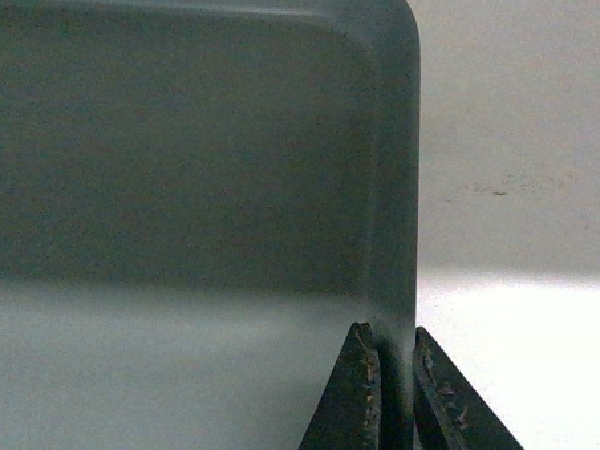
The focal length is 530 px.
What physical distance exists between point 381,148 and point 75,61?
9.3 cm

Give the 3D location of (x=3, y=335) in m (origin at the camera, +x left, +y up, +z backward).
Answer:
(0.063, -0.023, -0.116)

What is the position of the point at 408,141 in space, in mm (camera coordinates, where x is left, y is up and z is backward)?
(-25, 19, -120)

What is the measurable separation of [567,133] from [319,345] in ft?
0.514

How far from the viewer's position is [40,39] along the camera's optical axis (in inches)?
6.12

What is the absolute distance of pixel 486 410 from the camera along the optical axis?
76mm

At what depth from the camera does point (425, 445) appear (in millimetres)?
74

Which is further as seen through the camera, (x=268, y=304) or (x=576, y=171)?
(x=576, y=171)

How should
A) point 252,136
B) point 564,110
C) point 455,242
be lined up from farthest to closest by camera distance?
point 564,110 > point 455,242 > point 252,136

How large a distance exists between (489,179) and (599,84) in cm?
7.8

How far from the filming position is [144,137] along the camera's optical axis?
0.484ft

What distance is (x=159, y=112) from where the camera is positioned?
0.153 metres

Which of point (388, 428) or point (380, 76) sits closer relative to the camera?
point (388, 428)

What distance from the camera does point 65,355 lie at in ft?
0.372

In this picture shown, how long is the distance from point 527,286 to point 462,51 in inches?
4.63

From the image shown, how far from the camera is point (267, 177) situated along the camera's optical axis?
0.140 metres

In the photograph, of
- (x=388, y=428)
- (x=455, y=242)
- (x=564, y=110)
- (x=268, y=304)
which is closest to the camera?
(x=388, y=428)

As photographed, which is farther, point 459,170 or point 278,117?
point 459,170

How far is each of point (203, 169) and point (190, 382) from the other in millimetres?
56

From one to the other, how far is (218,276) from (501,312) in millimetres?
102

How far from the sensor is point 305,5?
0.478ft

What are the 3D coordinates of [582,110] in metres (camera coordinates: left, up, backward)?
(-0.120, 0.049, -0.219)

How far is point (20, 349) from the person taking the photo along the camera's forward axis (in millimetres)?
115
